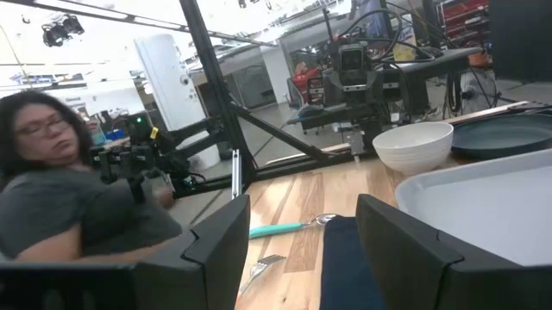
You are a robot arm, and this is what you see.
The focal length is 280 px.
How far in front of the tool tip does the tray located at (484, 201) sit along the approach axis, ignoring sideways offset? (in millimetres) Roughly is fine. Answer in JSON.
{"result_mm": 269}
From the wrist camera, does the tray show up left or right of the gripper? Answer in JSON.
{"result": "right"}
